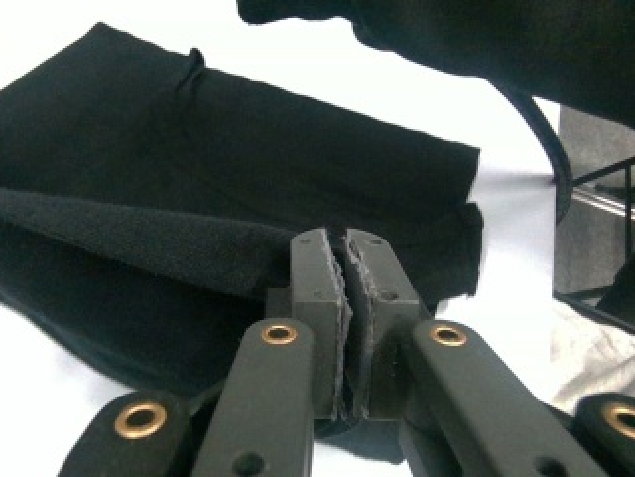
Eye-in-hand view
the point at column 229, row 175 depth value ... 27 cm
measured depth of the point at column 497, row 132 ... 34 cm
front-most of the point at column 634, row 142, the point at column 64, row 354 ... the point at column 64, row 354
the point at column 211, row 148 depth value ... 29 cm
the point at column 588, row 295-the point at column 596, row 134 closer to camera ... the point at column 588, row 295
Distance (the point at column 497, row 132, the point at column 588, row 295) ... 78 cm
